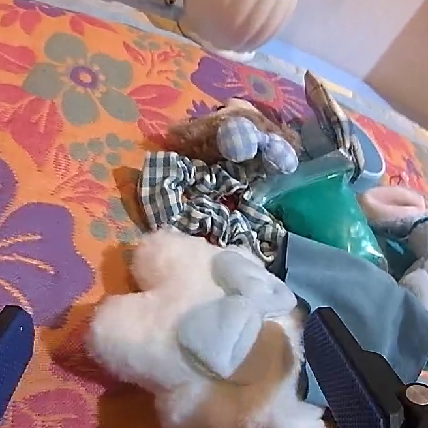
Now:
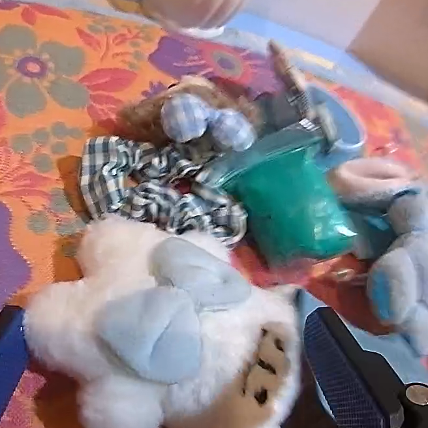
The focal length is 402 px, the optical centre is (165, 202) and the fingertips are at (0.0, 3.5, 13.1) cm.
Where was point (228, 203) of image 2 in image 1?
[271, 221]
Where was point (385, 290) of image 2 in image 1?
[408, 307]
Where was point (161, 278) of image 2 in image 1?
[228, 288]
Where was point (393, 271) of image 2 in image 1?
[415, 290]
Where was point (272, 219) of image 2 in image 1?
[312, 238]
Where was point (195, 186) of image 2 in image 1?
[242, 204]
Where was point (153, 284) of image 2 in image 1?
[223, 294]
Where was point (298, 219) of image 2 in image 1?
[335, 239]
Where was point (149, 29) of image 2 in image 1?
[190, 48]
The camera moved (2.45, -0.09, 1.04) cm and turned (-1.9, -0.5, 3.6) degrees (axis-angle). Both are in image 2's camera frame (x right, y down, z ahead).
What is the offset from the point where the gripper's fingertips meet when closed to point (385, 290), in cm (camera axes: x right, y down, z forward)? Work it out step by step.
Match in image 1: (408, 307)
Lens distortion: too large to triangulate
Estimated depth ≈ 14.4 cm
Right of the camera ≈ 9.0 cm
Down from the camera ≈ 3.6 cm
Offset = (right, down, depth) − fingertips = (9.0, 3.6, 14.4) − (0.0, 3.5, 13.1) = (9.0, 0.1, 1.3) cm
Between the fingers? no
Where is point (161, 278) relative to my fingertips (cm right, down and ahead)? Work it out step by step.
Match in image 1: (228, 288)
Lens distortion: small
Without the rotation = (228, 288) rotated by (1.9, 0.5, -3.6) degrees = (236, 270)
Shift in x = 236 − 161 = 75 px
Pixels from centre = 236 − 165 = 71 px
Depth = (focal length × move right − pixels from centre × move ahead) / shift = (402 × 2.45 − 71 × 1.04) / 75 = (984.9 − 73.84) / 75 = 911.06 / 75 = 12.1 cm
Right of the camera = (x − centre x) × depth / focal length = (161 − 165) × 12.1 / 402 = -0.1 cm
Down from the camera = (y − centre y) × depth / focal length = (278 − 202) × 12.1 / 402 = 2.3 cm
Offset = (right, down, depth) − fingertips = (-0.1, 2.3, 12.1) − (0.0, 3.5, 13.1) = (-0.1, -1.2, -1.0) cm
Between the fingers? maybe
